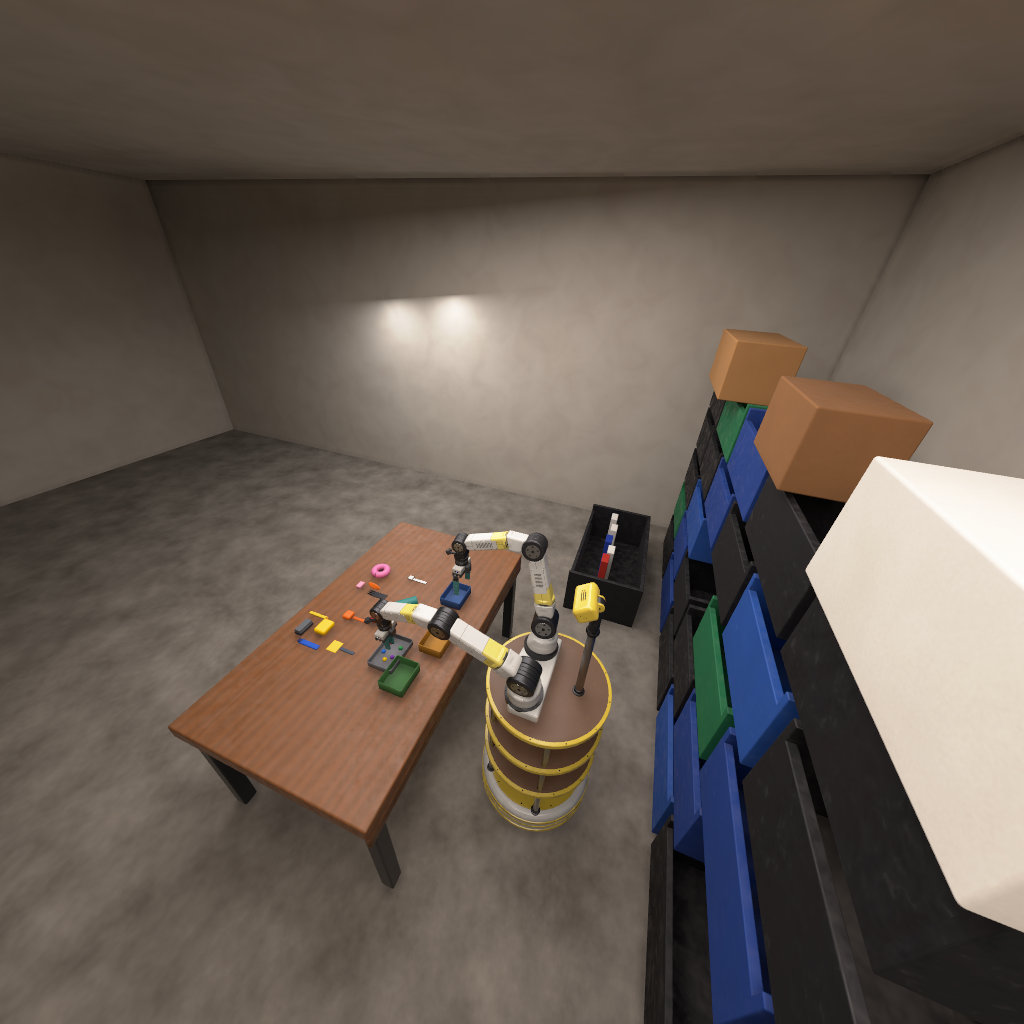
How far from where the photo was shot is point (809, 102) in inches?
67.19

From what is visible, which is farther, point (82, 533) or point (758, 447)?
point (82, 533)

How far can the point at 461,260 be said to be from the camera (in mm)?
3872

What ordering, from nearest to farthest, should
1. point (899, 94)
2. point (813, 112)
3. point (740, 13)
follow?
1. point (740, 13)
2. point (899, 94)
3. point (813, 112)

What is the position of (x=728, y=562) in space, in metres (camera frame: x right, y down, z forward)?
(1.043, 0.243, 1.821)

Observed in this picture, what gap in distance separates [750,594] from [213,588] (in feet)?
13.183

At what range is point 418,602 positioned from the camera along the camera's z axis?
2.244 m

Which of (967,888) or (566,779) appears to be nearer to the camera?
(967,888)

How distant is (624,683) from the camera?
108.43 inches

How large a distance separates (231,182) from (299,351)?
1.804 meters

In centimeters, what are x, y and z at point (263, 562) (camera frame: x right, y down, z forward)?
(-239.1, 48.6, 363.8)

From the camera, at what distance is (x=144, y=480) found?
4.808 metres

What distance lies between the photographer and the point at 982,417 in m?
1.746

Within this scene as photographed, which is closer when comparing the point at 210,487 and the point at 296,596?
the point at 296,596

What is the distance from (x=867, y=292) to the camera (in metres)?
2.970

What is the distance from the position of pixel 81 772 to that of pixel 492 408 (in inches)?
166.94

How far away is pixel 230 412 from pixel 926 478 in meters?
7.857

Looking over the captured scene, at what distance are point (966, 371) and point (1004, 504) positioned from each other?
80.86 inches

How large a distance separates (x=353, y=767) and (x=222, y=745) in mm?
554

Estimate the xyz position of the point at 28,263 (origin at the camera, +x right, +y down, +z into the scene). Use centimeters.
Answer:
(-508.0, -261.1, 397.3)

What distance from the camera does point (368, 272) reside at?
4267 mm

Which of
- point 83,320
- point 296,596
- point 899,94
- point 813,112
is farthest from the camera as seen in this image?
point 83,320

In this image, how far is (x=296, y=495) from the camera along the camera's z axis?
469.8 cm
